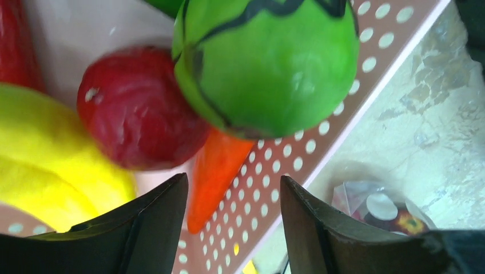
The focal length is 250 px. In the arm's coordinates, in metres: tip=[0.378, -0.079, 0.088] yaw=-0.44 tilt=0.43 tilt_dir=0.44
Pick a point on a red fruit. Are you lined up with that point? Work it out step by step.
Red fruit: pixel (145, 127)
Where the gripper would land: (219, 143)
Gap right in the image ≈ -0.043 m
Gap up in the image ≈ 0.038 m
Image right, in the arm's axes = (cos(yaw), sin(yaw)) = (cos(-0.44), sin(-0.44)) = (0.905, -0.426)
Image up, in the arm's axes = (-sin(yaw), cos(yaw)) = (0.426, 0.905)
Move = gap right × image right + gap up × image up = -0.043 × (0.905, -0.426) + 0.038 × (0.426, 0.905) = (-0.023, 0.053) m
Target = tip + move = (0.378, -0.079) + (-0.023, 0.053) = (0.355, -0.026) m
Length of the move = √((-0.023)² + 0.053²) = 0.058 m
Lined up (within 0.02 m)? 0.058 ≥ 0.02, so no
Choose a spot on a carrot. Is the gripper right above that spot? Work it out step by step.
Carrot: pixel (221, 156)
Where the gripper would land: (219, 143)
Gap right in the image ≈ 0.001 m
Gap up in the image ≈ -0.014 m
Image right, in the arm's axes = (cos(yaw), sin(yaw)) = (cos(-0.44), sin(-0.44)) = (0.905, -0.426)
Image up, in the arm's axes = (-sin(yaw), cos(yaw)) = (0.426, 0.905)
Move = gap right × image right + gap up × image up = 0.001 × (0.905, -0.426) + (-0.014) × (0.426, 0.905) = (-0.005, -0.013) m
Target = tip + move = (0.378, -0.079) + (-0.005, -0.013) = (0.373, -0.092) m
Length of the move = √((-0.005)² + (-0.013)²) = 0.014 m
Lined up (within 0.02 m)? 0.014 < 0.02, so yes
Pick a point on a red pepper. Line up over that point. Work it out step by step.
Red pepper: pixel (20, 73)
Where the gripper would land: (219, 143)
Gap right in the image ≈ -0.109 m
Gap up in the image ≈ 0.056 m
Image right, in the arm's axes = (cos(yaw), sin(yaw)) = (cos(-0.44), sin(-0.44)) = (0.905, -0.426)
Image up, in the arm's axes = (-sin(yaw), cos(yaw)) = (0.426, 0.905)
Move = gap right × image right + gap up × image up = -0.109 × (0.905, -0.426) + 0.056 × (0.426, 0.905) = (-0.075, 0.097) m
Target = tip + move = (0.378, -0.079) + (-0.075, 0.097) = (0.303, 0.018) m
Length of the move = √((-0.075)² + 0.097²) = 0.123 m
Lined up before moving (within 0.02 m)? 0.123 ≥ 0.02, so no
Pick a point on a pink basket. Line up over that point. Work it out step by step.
Pink basket: pixel (84, 28)
Where the gripper would land: (219, 143)
Gap right in the image ≈ -0.076 m
Gap up in the image ≈ 0.078 m
Image right, in the arm's axes = (cos(yaw), sin(yaw)) = (cos(-0.44), sin(-0.44)) = (0.905, -0.426)
Image up, in the arm's axes = (-sin(yaw), cos(yaw)) = (0.426, 0.905)
Move = gap right × image right + gap up × image up = -0.076 × (0.905, -0.426) + 0.078 × (0.426, 0.905) = (-0.036, 0.103) m
Target = tip + move = (0.378, -0.079) + (-0.036, 0.103) = (0.342, 0.024) m
Length of the move = √((-0.036)² + 0.103²) = 0.109 m
Lined up before moving (within 0.02 m)? 0.109 ≥ 0.02, so no
